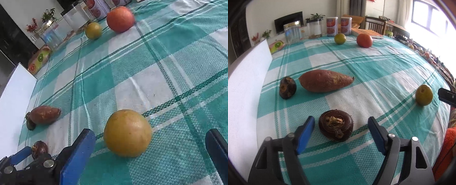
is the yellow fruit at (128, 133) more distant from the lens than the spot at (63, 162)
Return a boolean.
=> true
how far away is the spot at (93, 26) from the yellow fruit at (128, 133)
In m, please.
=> 0.357 m
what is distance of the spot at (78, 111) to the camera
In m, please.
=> 0.270 m
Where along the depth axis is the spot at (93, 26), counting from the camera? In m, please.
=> 0.412 m
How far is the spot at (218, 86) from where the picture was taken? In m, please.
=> 0.146 m
